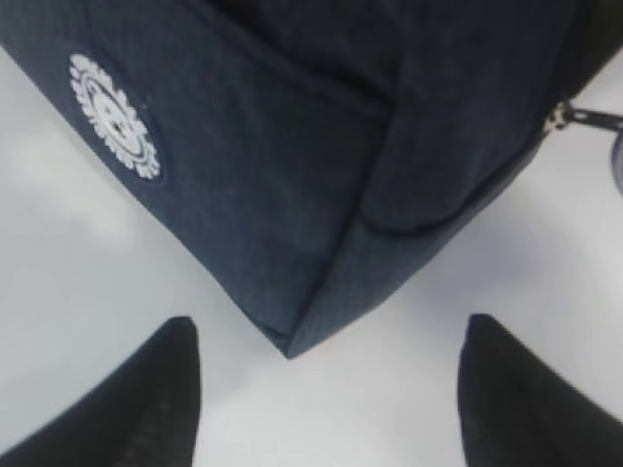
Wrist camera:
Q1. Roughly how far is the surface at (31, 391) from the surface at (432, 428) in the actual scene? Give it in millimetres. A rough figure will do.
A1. 126mm

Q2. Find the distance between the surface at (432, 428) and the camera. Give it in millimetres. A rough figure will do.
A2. 203mm

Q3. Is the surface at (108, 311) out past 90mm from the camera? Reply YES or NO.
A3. YES

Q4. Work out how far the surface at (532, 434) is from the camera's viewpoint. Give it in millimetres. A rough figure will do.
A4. 86mm

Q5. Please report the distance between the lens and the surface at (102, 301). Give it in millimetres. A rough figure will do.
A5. 214mm

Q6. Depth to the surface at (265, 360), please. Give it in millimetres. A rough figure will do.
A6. 209mm

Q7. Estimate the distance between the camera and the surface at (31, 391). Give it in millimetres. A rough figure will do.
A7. 206mm

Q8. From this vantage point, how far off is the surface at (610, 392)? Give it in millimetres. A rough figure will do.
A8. 206mm

